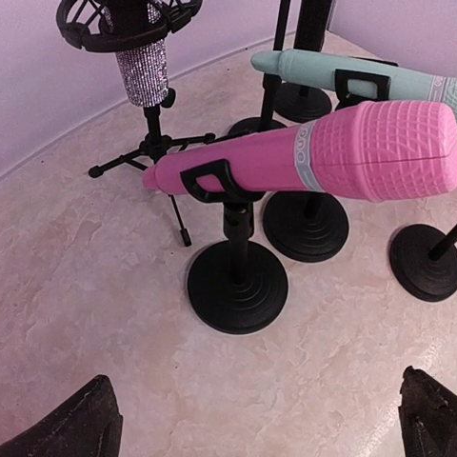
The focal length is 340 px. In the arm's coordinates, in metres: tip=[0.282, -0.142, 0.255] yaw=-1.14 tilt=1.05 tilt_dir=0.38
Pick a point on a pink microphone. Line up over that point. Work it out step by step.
Pink microphone: at (330, 157)
Spot straight below the gripper: (236, 419)
Error right in the picture ≈ 0.031 m
Error up in the picture ≈ 0.089 m
Picture right, in the arm's axes = (cos(yaw), sin(yaw)) = (cos(-1.14), sin(-1.14)) = (0.418, -0.909)
Picture up, in the arm's axes = (-sin(yaw), cos(yaw)) = (0.909, 0.418)
Move = error right × picture right + error up × picture up = 0.031 × (0.418, -0.909) + 0.089 × (0.909, 0.418) = (0.094, 0.009) m
New position = tip + move = (0.282, -0.142) + (0.094, 0.009) = (0.376, -0.133) m
Distance to move = √(0.094² + 0.009²) = 0.094 m
Lined up to begin with (within 0.02 m)? 0.094 ≥ 0.02, so no
